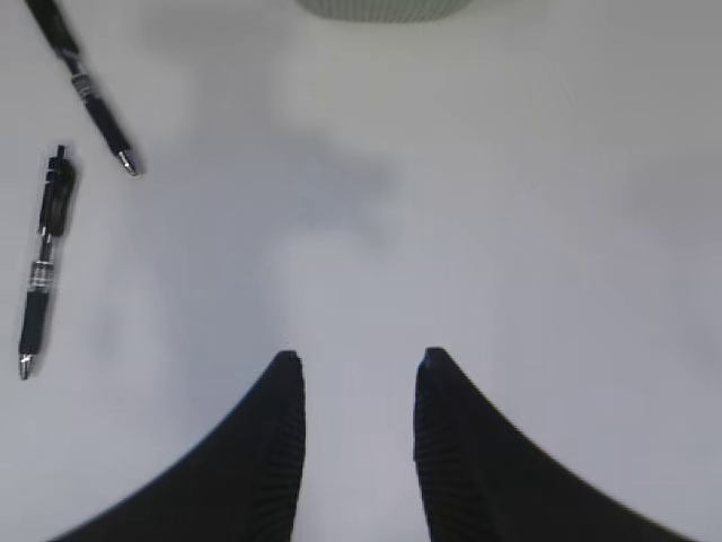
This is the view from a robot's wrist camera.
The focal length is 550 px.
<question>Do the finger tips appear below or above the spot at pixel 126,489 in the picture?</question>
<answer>Above</answer>
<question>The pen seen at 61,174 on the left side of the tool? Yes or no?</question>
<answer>Yes</answer>
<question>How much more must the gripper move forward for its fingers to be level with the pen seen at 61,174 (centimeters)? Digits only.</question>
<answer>24.3</answer>
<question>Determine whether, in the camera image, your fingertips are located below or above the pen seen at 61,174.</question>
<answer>Below</answer>
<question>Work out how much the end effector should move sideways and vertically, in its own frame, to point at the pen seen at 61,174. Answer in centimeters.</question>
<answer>left by 18.1; down by 2.9</answer>
